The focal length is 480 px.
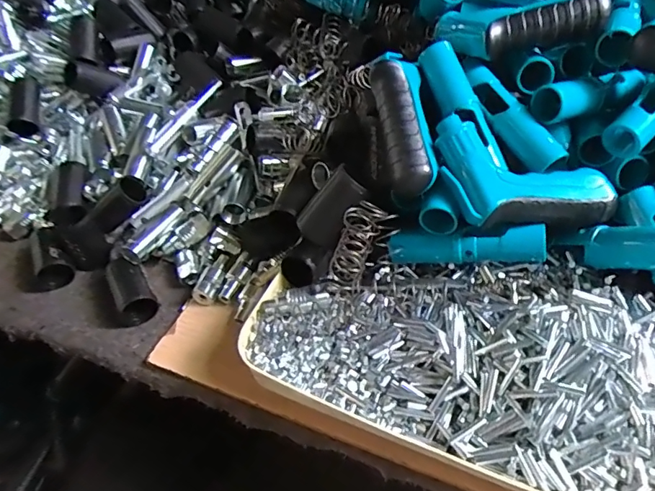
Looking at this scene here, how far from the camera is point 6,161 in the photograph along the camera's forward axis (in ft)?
1.939

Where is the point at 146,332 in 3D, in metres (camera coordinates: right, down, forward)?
(-0.165, 0.080, 0.451)

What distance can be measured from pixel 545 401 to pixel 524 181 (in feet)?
0.510

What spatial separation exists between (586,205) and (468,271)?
0.102 metres

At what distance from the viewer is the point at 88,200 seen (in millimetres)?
532

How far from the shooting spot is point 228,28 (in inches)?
23.85

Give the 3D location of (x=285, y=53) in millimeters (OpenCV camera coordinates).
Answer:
(-48, -224, 564)

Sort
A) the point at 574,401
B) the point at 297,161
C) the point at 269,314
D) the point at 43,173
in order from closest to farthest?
the point at 574,401, the point at 269,314, the point at 297,161, the point at 43,173

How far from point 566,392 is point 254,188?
0.339 meters

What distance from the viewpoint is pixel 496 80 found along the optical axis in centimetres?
39.4

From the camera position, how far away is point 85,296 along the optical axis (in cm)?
48.6

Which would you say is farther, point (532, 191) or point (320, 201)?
point (320, 201)

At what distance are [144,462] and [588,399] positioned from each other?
22.99 inches

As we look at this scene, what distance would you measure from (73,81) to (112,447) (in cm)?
45.9

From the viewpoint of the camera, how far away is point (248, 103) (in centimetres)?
57.0

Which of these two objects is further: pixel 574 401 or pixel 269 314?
pixel 269 314

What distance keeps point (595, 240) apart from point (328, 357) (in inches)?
8.62

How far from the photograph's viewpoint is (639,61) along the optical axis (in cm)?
35.2

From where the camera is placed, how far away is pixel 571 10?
36.9 centimetres

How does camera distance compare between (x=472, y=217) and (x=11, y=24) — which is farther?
(x=11, y=24)

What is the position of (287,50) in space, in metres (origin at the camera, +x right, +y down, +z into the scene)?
(-0.046, -0.228, 0.564)

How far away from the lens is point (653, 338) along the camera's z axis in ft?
1.043

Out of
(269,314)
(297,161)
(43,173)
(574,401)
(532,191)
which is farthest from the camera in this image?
(43,173)
